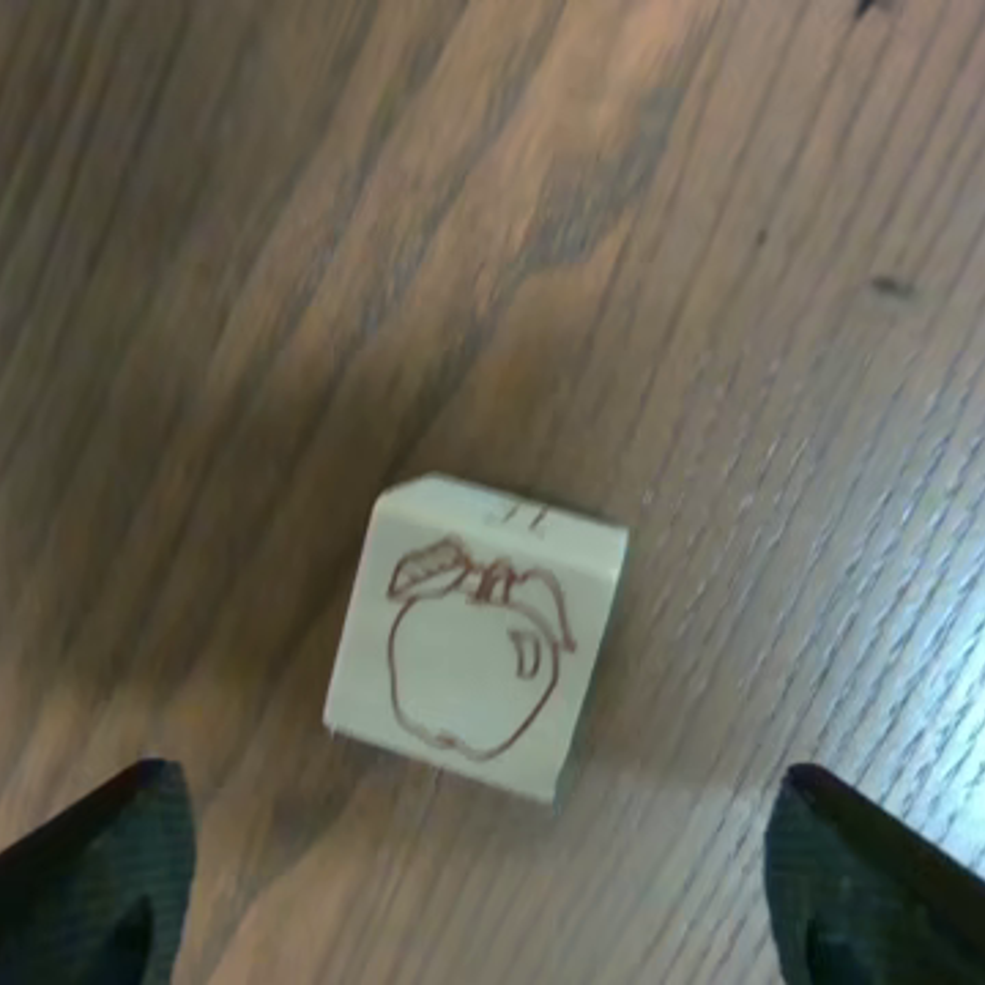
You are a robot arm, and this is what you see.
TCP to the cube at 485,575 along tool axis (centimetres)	1.8
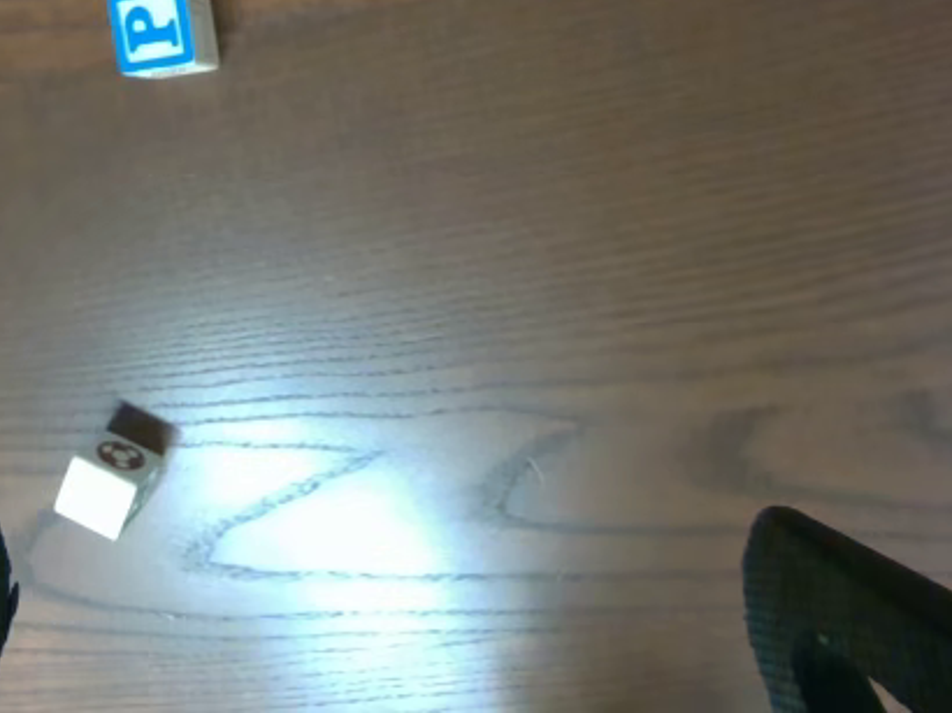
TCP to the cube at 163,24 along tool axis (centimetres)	21.6
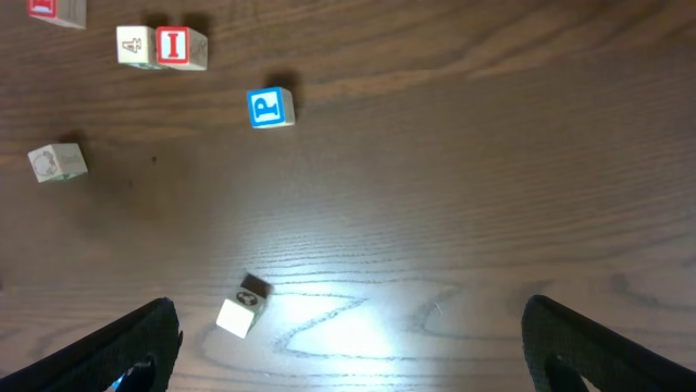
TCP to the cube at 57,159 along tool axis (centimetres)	24.3
